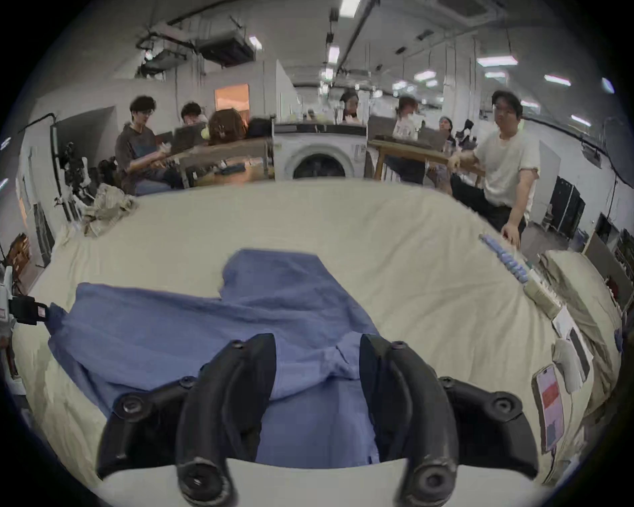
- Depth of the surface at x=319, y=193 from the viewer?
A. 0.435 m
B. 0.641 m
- B.
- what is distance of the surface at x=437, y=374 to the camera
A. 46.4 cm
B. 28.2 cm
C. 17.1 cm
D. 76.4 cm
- C.
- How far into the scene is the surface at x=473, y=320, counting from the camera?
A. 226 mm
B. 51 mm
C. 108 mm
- A.
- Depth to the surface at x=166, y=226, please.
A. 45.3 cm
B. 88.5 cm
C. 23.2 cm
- A.
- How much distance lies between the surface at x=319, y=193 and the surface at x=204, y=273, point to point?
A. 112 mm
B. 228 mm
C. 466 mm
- C.
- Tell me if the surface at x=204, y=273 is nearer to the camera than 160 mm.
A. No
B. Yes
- A.
